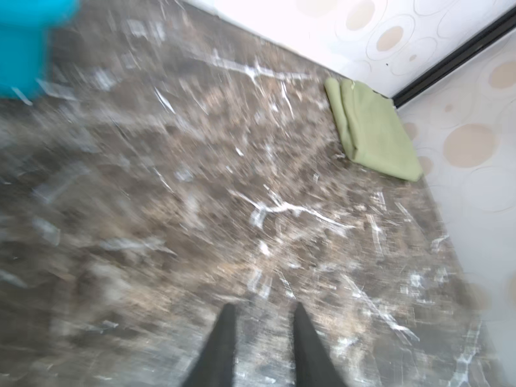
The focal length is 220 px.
the teal perforated basket at (8,46) depth from viewpoint (mm) = 137
TCP lateral offset to the teal perforated basket at (8,46) (mm; count left as positive) = 159
